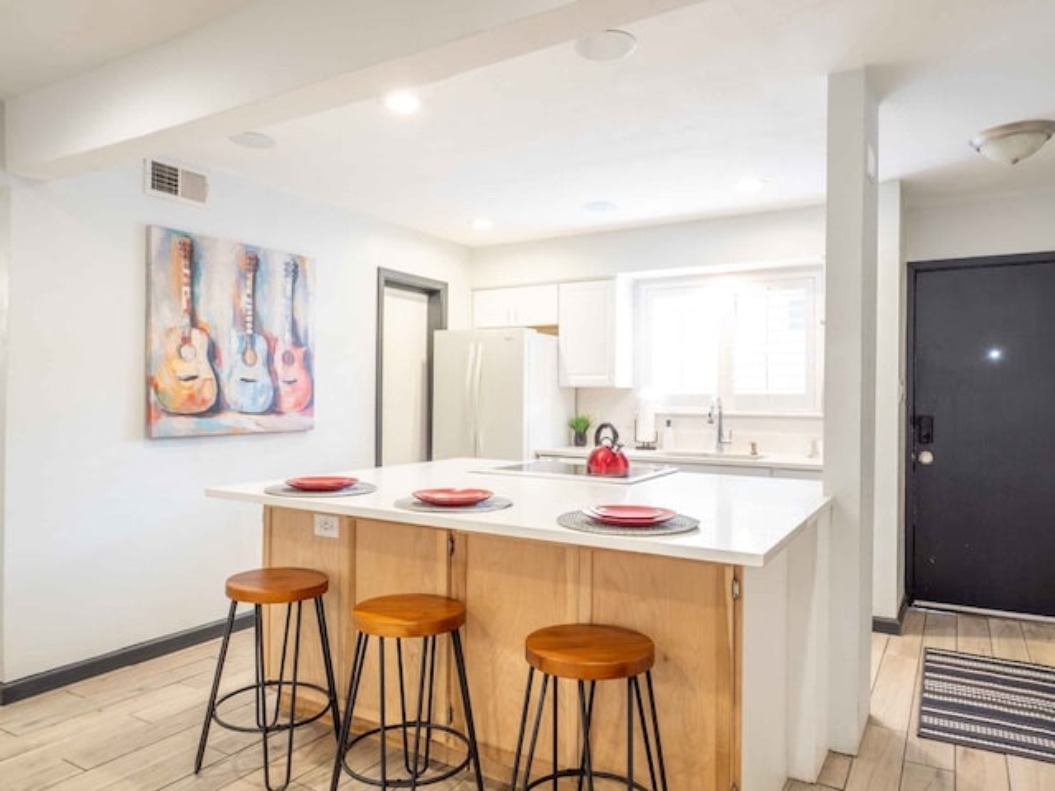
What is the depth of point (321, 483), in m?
2.69
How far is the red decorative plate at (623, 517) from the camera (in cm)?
204.1
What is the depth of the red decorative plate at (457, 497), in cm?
238.1
